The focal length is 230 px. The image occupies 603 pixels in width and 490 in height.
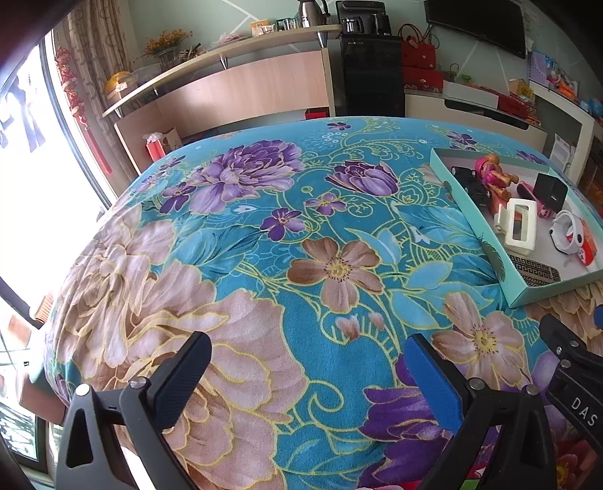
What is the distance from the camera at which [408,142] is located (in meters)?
0.321

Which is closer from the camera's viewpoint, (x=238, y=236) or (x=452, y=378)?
(x=452, y=378)

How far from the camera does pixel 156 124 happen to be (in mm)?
1148

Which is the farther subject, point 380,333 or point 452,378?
point 380,333

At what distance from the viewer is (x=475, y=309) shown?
0.468 ft

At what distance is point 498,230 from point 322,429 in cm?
24.2

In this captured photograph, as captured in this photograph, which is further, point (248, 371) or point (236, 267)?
point (236, 267)

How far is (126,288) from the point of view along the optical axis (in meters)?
0.209

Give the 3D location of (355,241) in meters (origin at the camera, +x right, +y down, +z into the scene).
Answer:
(0.045, -0.022, 0.204)

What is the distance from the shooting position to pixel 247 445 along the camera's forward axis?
0.110m

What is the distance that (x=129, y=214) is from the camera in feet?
0.962

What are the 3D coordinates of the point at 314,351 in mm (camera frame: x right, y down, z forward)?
(5, 57, 147)

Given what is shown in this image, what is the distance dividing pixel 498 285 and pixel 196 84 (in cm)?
176.1

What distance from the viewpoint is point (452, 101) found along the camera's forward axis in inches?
36.34

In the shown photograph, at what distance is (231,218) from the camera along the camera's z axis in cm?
25.0

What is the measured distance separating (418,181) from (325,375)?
24.7 cm

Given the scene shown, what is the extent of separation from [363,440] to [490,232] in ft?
0.622
